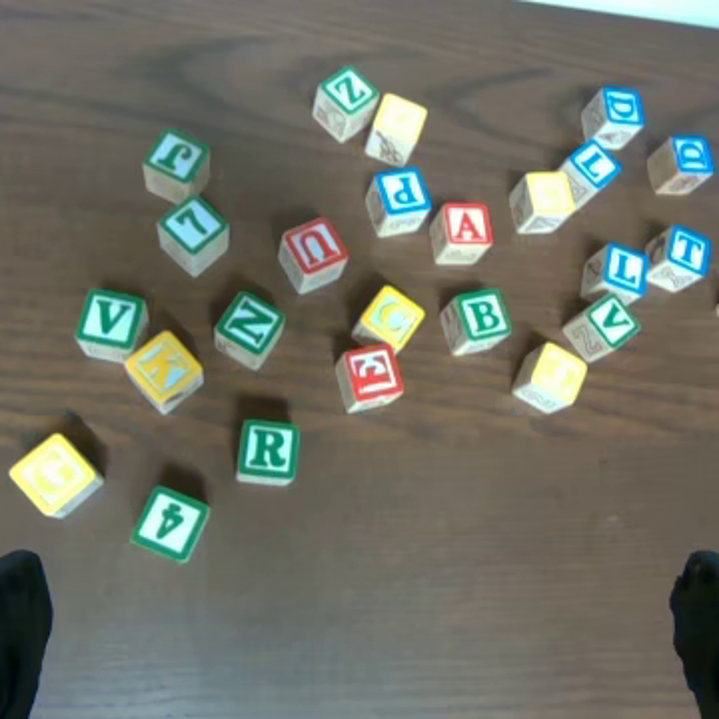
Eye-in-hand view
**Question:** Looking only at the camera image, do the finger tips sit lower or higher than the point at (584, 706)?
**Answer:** higher

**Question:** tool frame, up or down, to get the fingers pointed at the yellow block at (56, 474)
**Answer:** down

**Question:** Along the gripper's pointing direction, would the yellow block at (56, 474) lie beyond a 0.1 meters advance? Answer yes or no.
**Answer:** yes

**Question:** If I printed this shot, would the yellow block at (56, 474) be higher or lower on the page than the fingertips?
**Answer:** higher

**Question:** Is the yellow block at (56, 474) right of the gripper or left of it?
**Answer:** left

